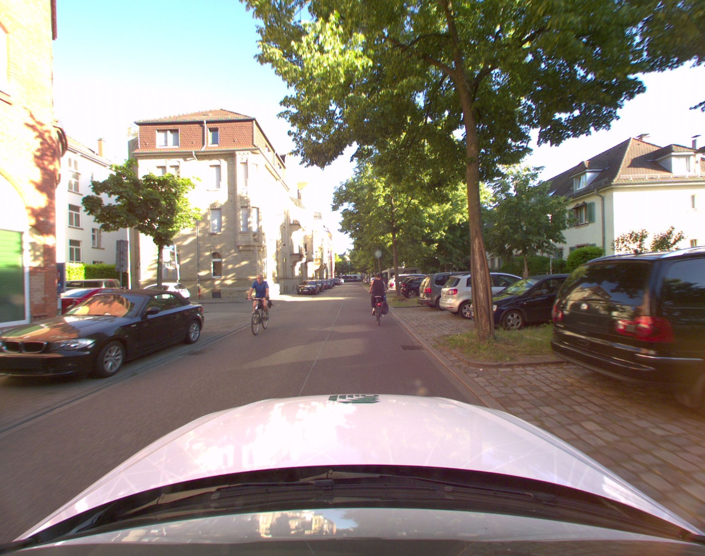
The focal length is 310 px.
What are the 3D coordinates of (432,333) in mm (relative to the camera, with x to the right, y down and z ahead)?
(2112, 1461, 8217)

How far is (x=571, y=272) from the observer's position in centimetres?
438

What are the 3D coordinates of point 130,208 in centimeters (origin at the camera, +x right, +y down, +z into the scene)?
(-947, -292, 1297)

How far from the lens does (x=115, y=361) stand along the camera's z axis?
17.7 feet

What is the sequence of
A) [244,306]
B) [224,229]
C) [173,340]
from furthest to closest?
[224,229]
[244,306]
[173,340]

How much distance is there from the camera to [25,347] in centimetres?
456

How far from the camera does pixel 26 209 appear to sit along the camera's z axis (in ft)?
24.3

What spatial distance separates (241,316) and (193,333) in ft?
17.1

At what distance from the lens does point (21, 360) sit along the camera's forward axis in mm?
4564

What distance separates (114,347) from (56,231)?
5.33 m

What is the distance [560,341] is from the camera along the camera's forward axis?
14.1 ft

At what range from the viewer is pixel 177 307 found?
7.20 m

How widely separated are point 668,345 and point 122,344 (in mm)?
7694

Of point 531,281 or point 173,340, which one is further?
point 531,281

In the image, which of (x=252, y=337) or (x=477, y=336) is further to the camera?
(x=252, y=337)

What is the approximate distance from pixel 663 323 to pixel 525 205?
14980 mm

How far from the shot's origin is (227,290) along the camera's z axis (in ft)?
81.5

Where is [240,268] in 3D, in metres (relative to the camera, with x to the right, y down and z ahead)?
(-9.16, -0.77, 24.89)

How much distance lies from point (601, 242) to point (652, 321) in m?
21.7

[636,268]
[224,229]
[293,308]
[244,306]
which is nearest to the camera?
[636,268]

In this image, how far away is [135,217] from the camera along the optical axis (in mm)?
12948

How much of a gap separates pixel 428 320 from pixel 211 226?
20.8 meters

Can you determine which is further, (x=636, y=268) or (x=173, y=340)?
(x=173, y=340)
